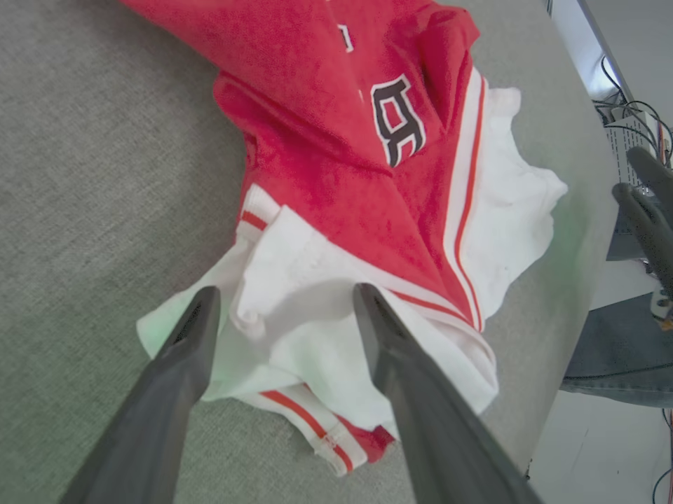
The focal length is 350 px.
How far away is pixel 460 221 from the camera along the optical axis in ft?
0.73

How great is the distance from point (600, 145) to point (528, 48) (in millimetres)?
153

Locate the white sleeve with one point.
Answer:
(291,280)

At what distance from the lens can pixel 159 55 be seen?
0.15 metres

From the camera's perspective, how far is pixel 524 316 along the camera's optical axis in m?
0.29

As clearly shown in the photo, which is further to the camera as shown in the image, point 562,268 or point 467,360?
point 562,268

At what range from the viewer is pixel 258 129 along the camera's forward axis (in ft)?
0.47

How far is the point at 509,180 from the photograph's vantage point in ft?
0.86

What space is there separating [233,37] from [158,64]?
0.149ft

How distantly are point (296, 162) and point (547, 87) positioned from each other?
1.065 ft

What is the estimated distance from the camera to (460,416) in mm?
68

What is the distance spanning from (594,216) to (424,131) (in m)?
0.29

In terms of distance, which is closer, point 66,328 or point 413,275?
point 66,328

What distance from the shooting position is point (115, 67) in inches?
5.38

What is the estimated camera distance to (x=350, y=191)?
15.4 cm

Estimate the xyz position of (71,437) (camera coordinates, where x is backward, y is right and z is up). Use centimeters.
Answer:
(-11.2, -9.4, -6.7)

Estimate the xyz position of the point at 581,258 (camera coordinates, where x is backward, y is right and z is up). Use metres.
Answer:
(-0.366, 0.236, -0.006)

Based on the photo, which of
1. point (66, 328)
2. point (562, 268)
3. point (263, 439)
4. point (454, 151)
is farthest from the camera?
point (562, 268)
